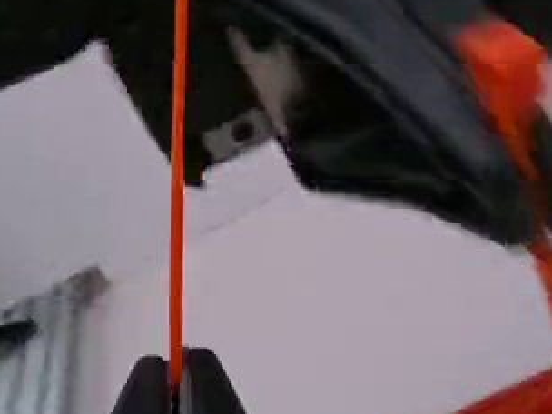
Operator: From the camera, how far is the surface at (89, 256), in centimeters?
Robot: ~90.5 centimeters
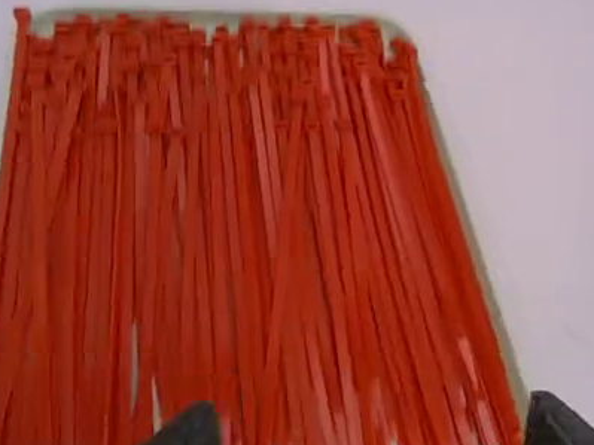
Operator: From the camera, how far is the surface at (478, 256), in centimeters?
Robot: ~33.7 centimeters
